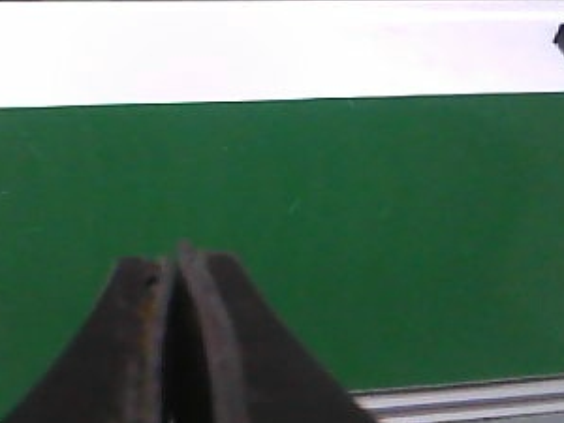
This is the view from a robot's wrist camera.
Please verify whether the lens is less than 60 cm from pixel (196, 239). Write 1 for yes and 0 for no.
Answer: 1
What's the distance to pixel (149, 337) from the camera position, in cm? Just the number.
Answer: 9.2
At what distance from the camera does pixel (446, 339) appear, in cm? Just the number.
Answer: 34.5
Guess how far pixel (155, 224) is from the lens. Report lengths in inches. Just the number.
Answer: 14.1
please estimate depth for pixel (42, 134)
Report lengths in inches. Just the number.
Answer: 14.9
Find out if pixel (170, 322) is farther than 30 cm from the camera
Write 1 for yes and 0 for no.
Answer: 0
